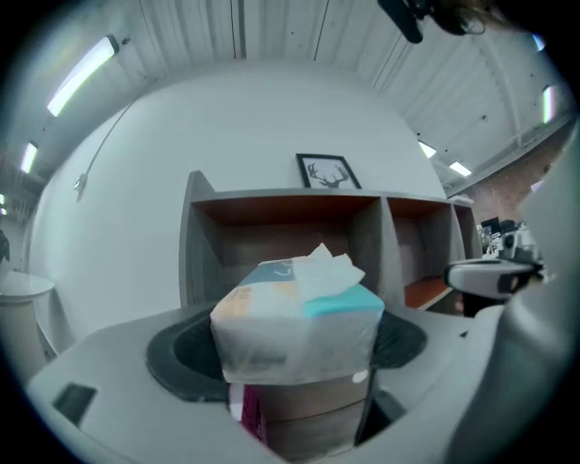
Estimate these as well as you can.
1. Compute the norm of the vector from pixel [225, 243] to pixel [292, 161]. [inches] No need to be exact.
The distance is about 11in.
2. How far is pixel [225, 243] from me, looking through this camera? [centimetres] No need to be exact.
28cm or so.
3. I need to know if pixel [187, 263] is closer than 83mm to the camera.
no
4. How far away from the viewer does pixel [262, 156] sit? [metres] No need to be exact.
Looks like 0.36m.
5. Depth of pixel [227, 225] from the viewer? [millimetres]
270mm.
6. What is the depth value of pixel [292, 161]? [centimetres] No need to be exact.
36cm or so.
